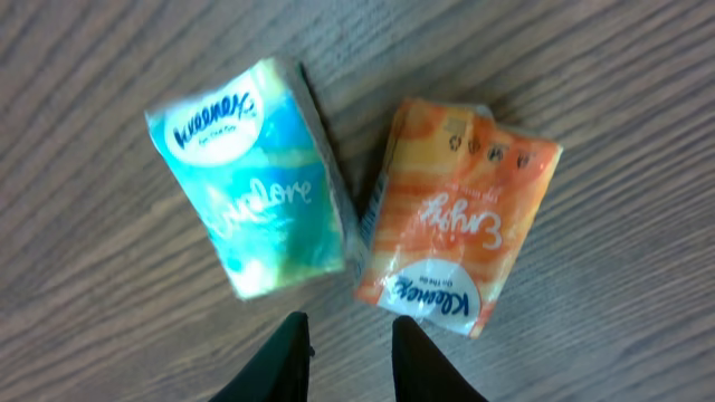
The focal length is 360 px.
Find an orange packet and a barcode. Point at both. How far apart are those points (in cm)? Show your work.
Orange packet: at (465, 176), depth ≈ 11.3 cm
Barcode: at (369, 223), depth ≈ 12.9 cm
Gap across the image ≈ 3.3 cm
Depth gap = 12.9 − 11.3 = 1.6 cm
Distance = √(gap across the image² + depth gap²) = √(3.3² + 1.6²) = 3.7 cm
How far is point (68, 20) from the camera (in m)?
0.136
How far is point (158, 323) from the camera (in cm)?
17.6
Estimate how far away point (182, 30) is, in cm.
13.4
